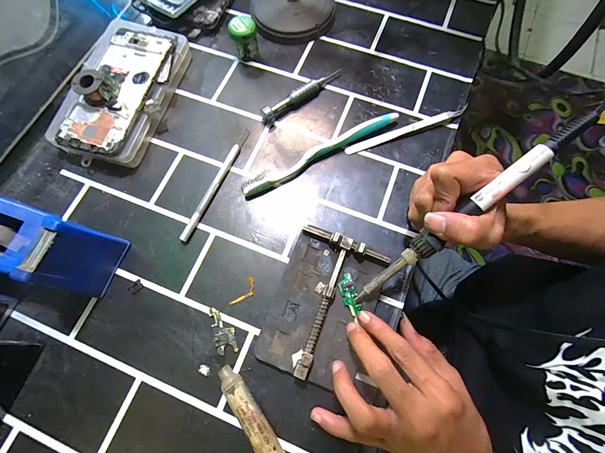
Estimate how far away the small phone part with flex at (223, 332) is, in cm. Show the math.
Edge pixels: (212, 307), (223, 356)
Physical size parallel to the image plane: about 4.5 cm
Apparent size = sqrt((223 - 212)^2 + (356 - 307)^2) = 50 px
Focal length: about 290 px
Depth = focal length * physical size / apparent size = 290 * 4.5 / 50 = 26.1 cm
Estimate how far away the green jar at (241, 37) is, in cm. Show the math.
Edge pixels: (238, 15), (249, 61)
Physical size parallel to the image plane: about 5.6 cm
Apparent size = sqrt((249 - 238)^2 + (61 - 15)^2) = 47 px
Depth = focal length * physical size / apparent size = 290 * 5.6 / 47 = 34.6 cm
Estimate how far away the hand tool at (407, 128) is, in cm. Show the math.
Edge pixels: (344, 151), (464, 110)
Physical size parallel to the image plane: about 14.1 cm
Apparent size = sqrt((464 - 344)^2 + (151 - 110)^2) = 127 px
Depth = focal length * physical size / apparent size = 290 * 14.1 / 127 = 32.2 cm
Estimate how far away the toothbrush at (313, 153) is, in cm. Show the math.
Edge pixels: (243, 194), (397, 113)
Physical size parallel to the image plane: about 18.7 cm
Apparent size = sqrt((397 - 243)^2 + (194 - 113)^2) = 174 px
Depth = focal length * physical size / apparent size = 290 * 18.7 / 174 = 31.2 cm
